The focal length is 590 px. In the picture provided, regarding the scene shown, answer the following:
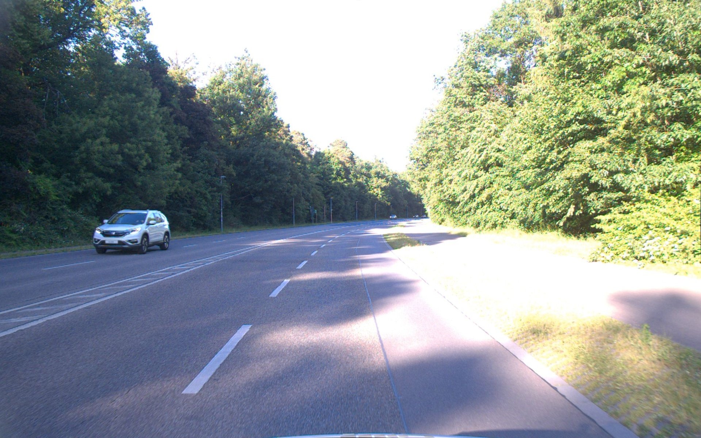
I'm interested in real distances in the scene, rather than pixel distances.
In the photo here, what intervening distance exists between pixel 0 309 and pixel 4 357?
12.2ft

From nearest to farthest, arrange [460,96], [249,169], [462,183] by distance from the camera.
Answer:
[462,183] < [460,96] < [249,169]

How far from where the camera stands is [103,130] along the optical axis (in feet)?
115

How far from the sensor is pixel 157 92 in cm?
4186

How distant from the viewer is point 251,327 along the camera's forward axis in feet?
26.3

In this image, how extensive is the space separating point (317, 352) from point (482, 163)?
119 feet

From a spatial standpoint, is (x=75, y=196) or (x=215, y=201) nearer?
(x=75, y=196)

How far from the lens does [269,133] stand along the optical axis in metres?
73.3

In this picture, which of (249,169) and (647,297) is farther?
(249,169)

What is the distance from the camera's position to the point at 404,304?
33.4ft

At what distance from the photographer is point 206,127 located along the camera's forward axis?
192ft

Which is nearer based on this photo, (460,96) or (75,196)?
(75,196)

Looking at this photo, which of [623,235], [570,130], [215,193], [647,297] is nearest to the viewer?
[647,297]

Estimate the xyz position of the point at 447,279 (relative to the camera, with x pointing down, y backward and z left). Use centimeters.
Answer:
(146, -1419, -218)

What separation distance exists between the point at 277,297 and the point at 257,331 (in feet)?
10.6

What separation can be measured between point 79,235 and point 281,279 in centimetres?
2396

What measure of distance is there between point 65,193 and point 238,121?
39915 millimetres

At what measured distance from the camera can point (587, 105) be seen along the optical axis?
19.0 metres

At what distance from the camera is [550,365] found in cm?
620

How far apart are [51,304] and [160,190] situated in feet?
101

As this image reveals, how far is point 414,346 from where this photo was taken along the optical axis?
275 inches

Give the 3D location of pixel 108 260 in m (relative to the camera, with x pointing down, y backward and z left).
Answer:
(1.42, -19.73, 8.29)

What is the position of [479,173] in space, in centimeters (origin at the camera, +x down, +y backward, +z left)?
(-282, -4118, -858)
